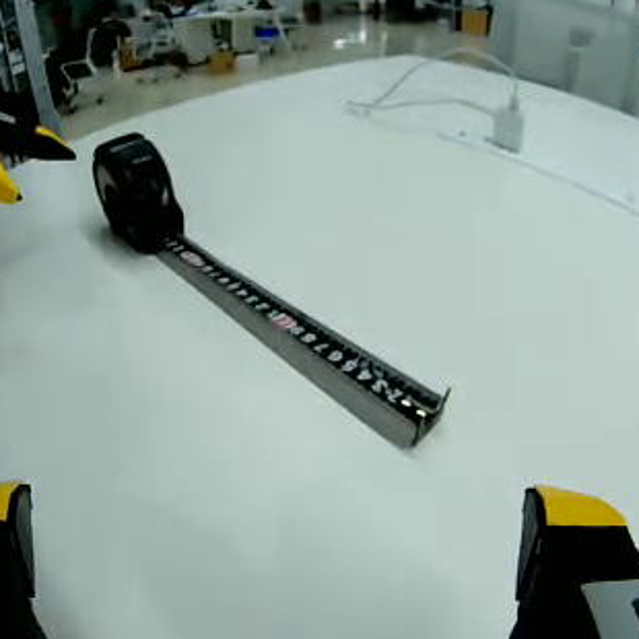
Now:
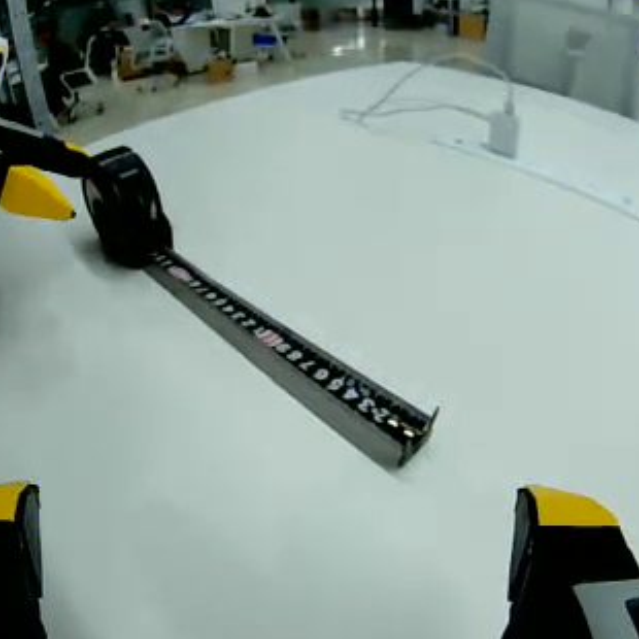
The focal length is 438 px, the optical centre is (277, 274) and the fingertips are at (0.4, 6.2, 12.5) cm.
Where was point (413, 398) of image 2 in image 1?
[424, 379]
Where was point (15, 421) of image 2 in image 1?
[19, 407]
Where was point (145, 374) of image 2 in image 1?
[158, 356]
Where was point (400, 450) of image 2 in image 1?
[414, 429]
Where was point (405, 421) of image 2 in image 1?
[418, 401]
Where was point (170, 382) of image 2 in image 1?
[184, 364]
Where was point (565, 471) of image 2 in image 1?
[574, 465]
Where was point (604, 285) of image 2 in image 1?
[607, 278]
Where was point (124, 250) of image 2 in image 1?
[135, 235]
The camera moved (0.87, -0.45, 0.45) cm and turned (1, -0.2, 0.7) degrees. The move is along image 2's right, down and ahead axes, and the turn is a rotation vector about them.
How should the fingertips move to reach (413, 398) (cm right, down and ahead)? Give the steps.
Same point in image 1: (424, 379)
Lens distortion: small
Without the rotation = (424, 379) rotated by (-1, 0.2, -0.7) degrees = (428, 385)
Disparity in x = 428 - 413 = 15 px
Pixels from centre = 428 - 277 = 151 px
Depth = (focal length × move right - pixels from centre × move ahead) / disparity = (438 × 0.87 - 151 × 0.45) / 15 = (381.06 - 67.95) / 15 = 313.11 / 15 = 20.9 cm
Right of the camera ≈ 6.9 cm
Down from the camera ≈ 6.3 cm
Offset = (right, down, depth) - fingertips = (6.9, 6.3, 20.9) - (0.4, 6.2, 12.5) = (6.5, 0.1, 8.4) cm
If I closed now, would that point be between the fingertips? no
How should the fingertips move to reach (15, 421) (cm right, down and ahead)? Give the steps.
Same point in image 1: (19, 407)
Lens distortion: too large to triangulate
Depth ≈ 20.6 cm
Right of the camera ≈ -14.9 cm
Down from the camera ≈ 8.4 cm
Offset = (right, down, depth) - fingertips = (-14.9, 8.4, 20.6) - (0.4, 6.2, 12.5) = (-15.3, 2.2, 8.1) cm
If I closed now, would that point be between the fingertips? no
